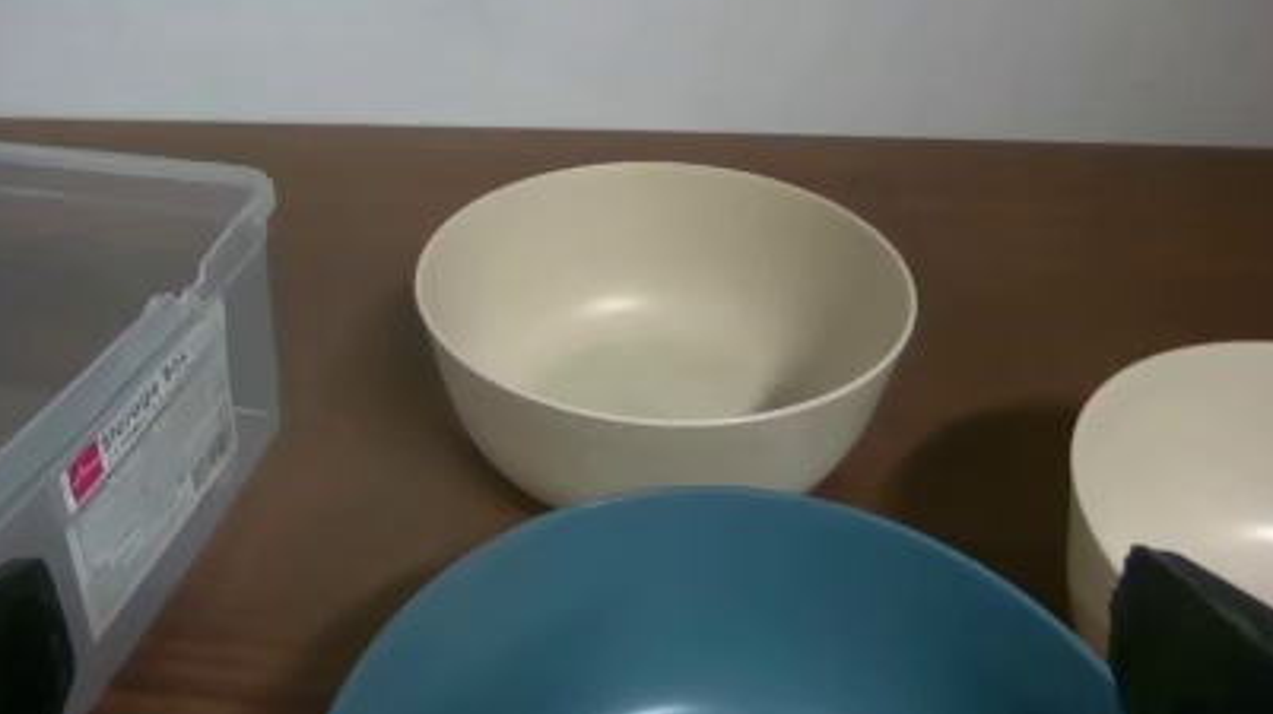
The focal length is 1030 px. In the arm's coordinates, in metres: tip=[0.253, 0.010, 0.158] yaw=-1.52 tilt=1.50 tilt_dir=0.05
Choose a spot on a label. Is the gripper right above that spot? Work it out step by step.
Label: at (138, 477)
Where the gripper would land: below the picture
Gap right in the picture ~ -0.111 m
Gap up in the picture ~ 0.137 m
Picture right, in the arm's axes = (cos(yaw), sin(yaw)) = (cos(-1.52), sin(-1.52)) = (0.051, -0.999)
Picture up, in the arm's axes = (-sin(yaw), cos(yaw)) = (0.999, 0.051)
Move = gap right * picture right + gap up * picture up = -0.111 * (0.051, -0.999) + 0.137 * (0.999, 0.051) = (0.131, 0.118) m
New position = tip + move = (0.253, 0.010) + (0.131, 0.118) = (0.384, 0.128) m
Distance to move = sqrt(0.131**2 + 0.118**2) = 0.176 m
Lined up (within 0.02 m)? 0.176 >= 0.02, so no
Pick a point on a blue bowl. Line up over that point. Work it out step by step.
Blue bowl: at (722, 652)
Where the gripper would land: below the picture
Gap right in the picture ~ 0.041 m
Gap up in the picture ~ 0.113 m
Picture right, in the arm's axes = (cos(yaw), sin(yaw)) = (cos(-1.52), sin(-1.52)) = (0.051, -0.999)
Picture up, in the arm's axes = (-sin(yaw), cos(yaw)) = (0.999, 0.051)
Move = gap right * picture right + gap up * picture up = 0.041 * (0.051, -0.999) + 0.113 * (0.999, 0.051) = (0.115, -0.035) m
New position = tip + move = (0.253, 0.010) + (0.115, -0.035) = (0.368, -0.025) m
Distance to move = sqrt(0.115**2 + (-0.035)**2) = 0.120 m
Already lined up (within 0.02 m)? 0.120 >= 0.02, so no
